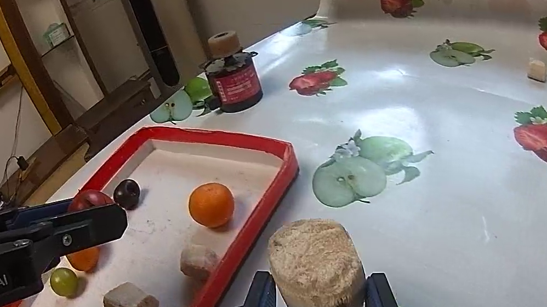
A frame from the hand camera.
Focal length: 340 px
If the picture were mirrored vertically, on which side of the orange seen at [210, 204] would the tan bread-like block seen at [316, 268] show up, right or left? right
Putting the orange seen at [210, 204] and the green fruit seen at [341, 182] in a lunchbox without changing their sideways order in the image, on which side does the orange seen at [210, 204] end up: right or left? left
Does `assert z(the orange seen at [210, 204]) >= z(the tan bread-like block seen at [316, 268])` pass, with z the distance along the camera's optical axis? yes
